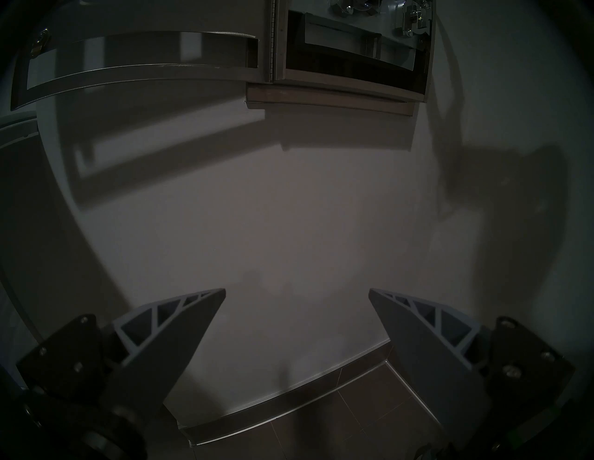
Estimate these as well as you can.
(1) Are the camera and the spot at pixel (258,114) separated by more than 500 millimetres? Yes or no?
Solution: No.
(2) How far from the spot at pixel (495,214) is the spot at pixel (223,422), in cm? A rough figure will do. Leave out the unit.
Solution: 103
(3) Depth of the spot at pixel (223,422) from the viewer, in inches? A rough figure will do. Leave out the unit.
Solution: 26
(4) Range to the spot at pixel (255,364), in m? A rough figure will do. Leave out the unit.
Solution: 0.58
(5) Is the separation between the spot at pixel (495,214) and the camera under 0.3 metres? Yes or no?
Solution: No.
